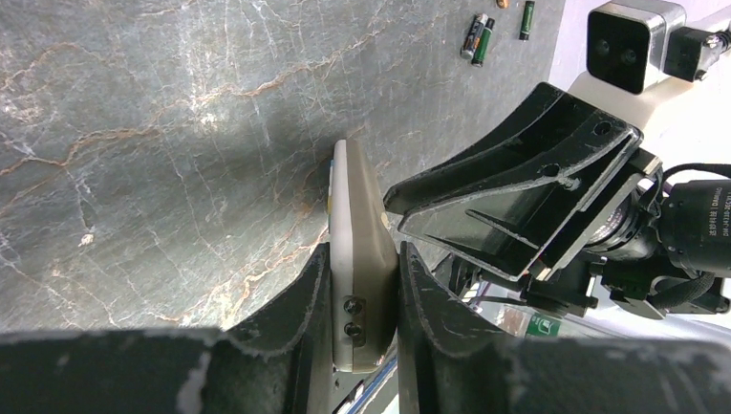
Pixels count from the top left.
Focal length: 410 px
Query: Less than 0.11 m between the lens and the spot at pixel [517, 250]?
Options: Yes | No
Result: No
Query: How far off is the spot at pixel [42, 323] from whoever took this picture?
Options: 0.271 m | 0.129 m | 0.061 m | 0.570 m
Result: 0.129 m
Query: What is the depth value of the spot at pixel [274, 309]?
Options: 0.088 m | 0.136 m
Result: 0.088 m
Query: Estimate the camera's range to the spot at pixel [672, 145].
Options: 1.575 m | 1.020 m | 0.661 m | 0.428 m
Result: 0.661 m
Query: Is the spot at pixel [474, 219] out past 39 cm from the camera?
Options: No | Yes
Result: No
